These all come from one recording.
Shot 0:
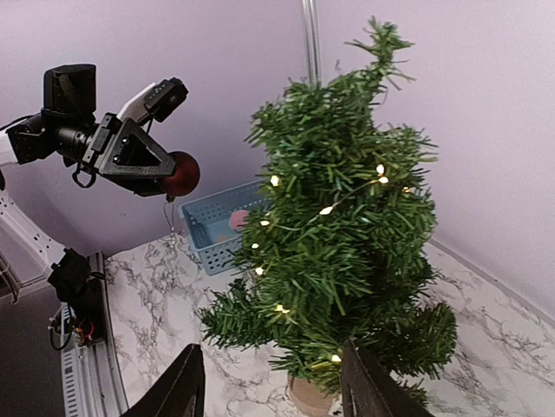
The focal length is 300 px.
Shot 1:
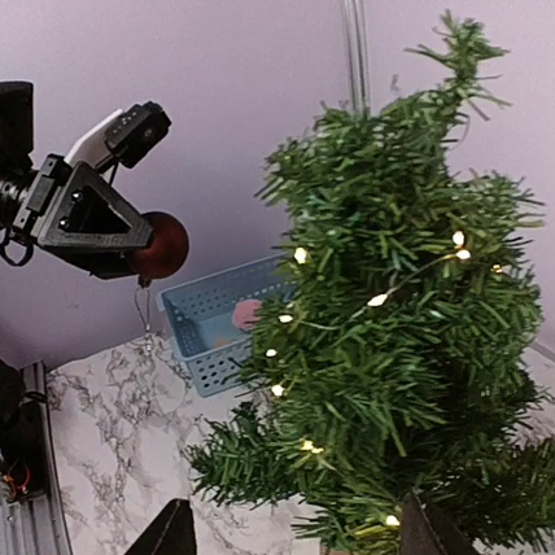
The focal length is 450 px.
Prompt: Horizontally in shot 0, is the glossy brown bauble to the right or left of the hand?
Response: Left

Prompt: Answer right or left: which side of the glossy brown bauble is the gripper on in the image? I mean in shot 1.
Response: Right

